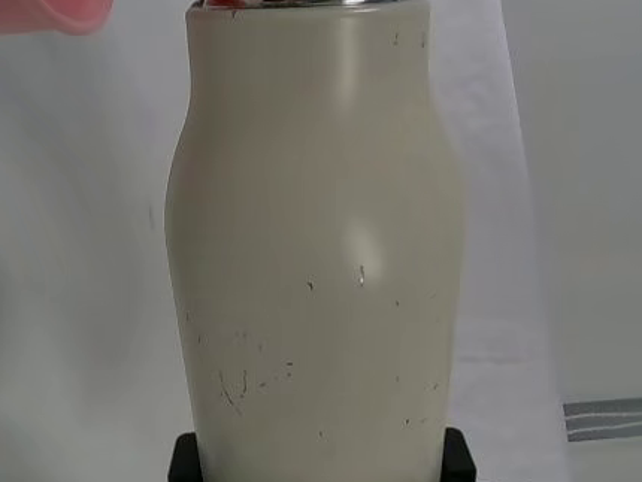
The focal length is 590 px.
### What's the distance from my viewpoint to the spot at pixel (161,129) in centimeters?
about 42.6 cm

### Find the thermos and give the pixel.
(315,281)

